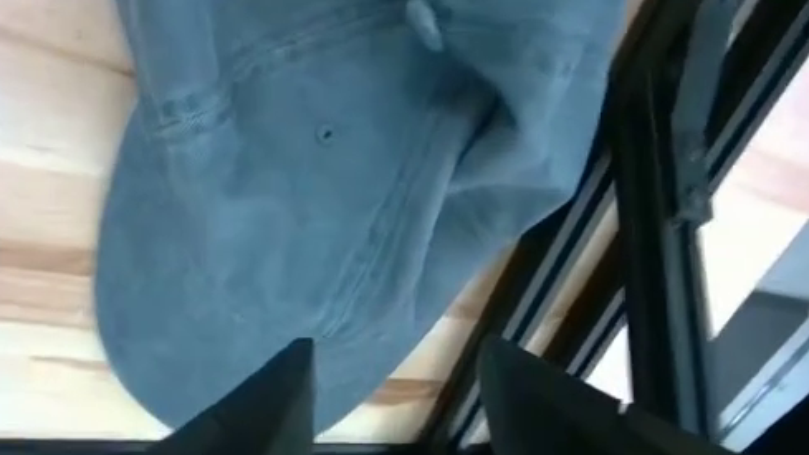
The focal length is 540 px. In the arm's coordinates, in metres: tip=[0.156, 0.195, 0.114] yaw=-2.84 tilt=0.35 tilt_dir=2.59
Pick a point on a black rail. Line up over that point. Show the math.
Black rail: pixel (660, 229)
Where the gripper would land: (324, 166)
Offset right in the picture ~ 0.145 m
Offset up in the picture ~ -0.040 m
Picture right, in the arm's axes = (cos(yaw), sin(yaw)) = (cos(-2.84), sin(-2.84)) = (-0.955, -0.297)
Picture up, in the arm's axes = (-sin(yaw), cos(yaw)) = (0.297, -0.955)
Move = offset right * picture right + offset up * picture up = 0.145 * (-0.955, -0.297) + (-0.040) * (0.297, -0.955) = (-0.150, -0.005) m
New position = tip + move = (0.156, 0.195) + (-0.150, -0.005) = (0.006, 0.190) m
Length of the move = sqrt((-0.150)**2 + (-0.005)**2) = 0.150 m
Lined up before the move (within 0.02 m)? 0.150 >= 0.02, so no
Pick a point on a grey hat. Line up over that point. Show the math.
Grey hat: pixel (331, 179)
Where the gripper would land: (324, 166)
Offset right in the picture ~ 0.003 m
Offset up in the picture ~ -0.005 m
Picture right, in the arm's axes = (cos(yaw), sin(yaw)) = (cos(-2.84), sin(-2.84)) = (-0.955, -0.297)
Picture up, in the arm's axes = (-sin(yaw), cos(yaw)) = (0.297, -0.955)
Move = offset right * picture right + offset up * picture up = 0.003 * (-0.955, -0.297) + (-0.005) * (0.297, -0.955) = (-0.004, 0.004) m
New position = tip + move = (0.156, 0.195) + (-0.004, 0.004) = (0.152, 0.199) m
Length of the move = sqrt((-0.004)**2 + 0.004**2) = 0.006 m
Lined up before the move (within 0.02 m)? 0.006 < 0.02, so yes
